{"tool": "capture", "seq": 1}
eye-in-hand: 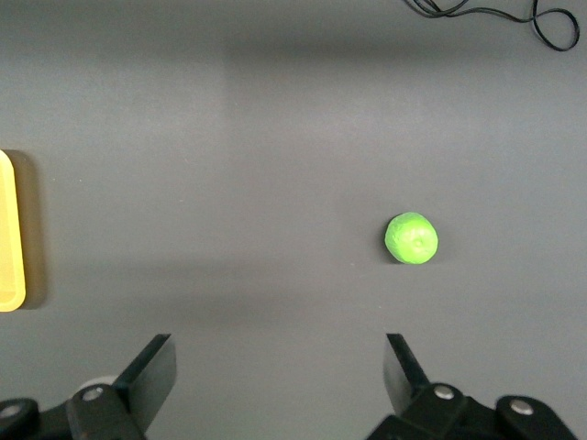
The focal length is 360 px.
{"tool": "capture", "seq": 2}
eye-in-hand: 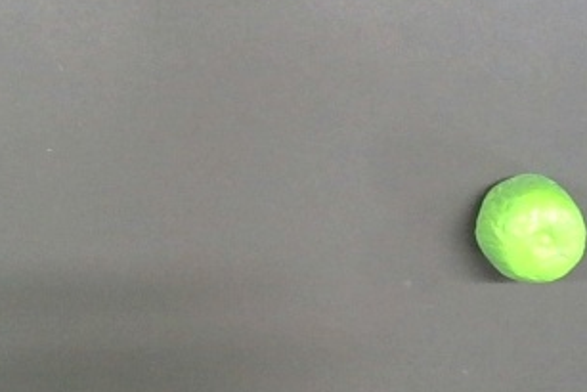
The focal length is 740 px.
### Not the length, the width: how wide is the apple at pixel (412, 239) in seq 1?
Roughly 8.0 cm.

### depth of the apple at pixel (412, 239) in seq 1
Roughly 48.8 cm from the viewpoint.

